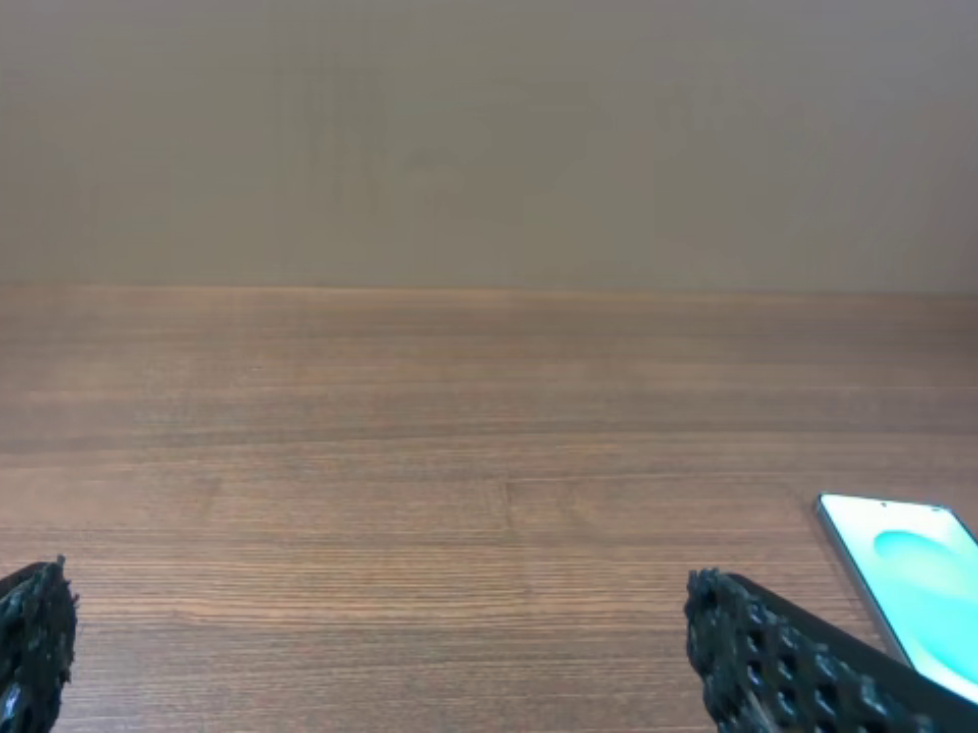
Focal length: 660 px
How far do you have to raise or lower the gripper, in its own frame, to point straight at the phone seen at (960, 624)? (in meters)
0.163 m down.
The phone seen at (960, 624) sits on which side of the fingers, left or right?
Right.
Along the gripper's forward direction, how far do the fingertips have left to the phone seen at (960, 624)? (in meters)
Approx. 0.146 m.
